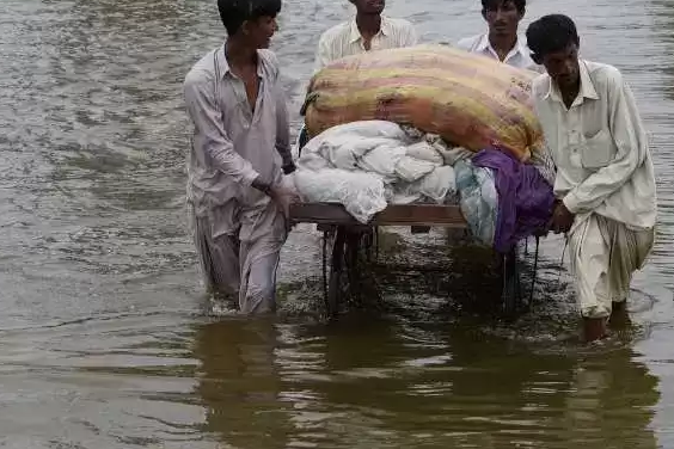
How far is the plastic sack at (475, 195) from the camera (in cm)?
553.1
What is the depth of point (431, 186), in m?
5.652
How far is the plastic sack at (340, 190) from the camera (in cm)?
556.6
